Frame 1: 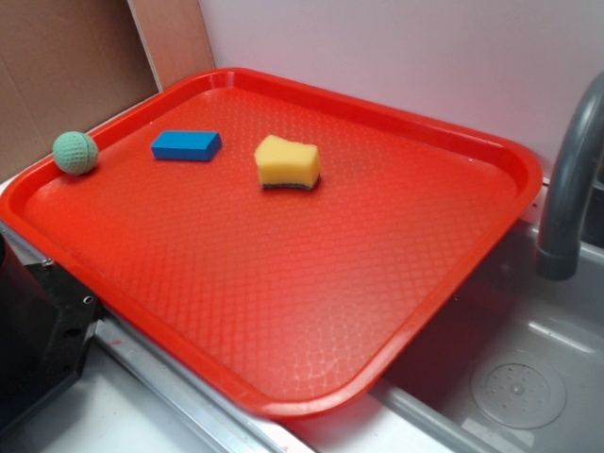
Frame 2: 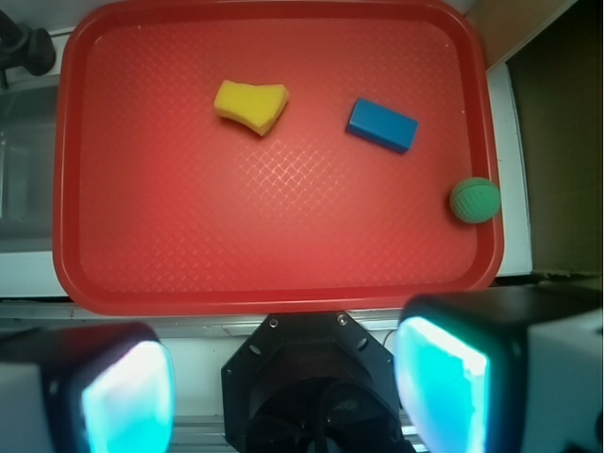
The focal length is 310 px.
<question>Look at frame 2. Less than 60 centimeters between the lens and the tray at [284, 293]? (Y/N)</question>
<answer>Y</answer>
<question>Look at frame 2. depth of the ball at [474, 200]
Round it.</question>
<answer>It's roughly 26 centimeters from the lens.</answer>
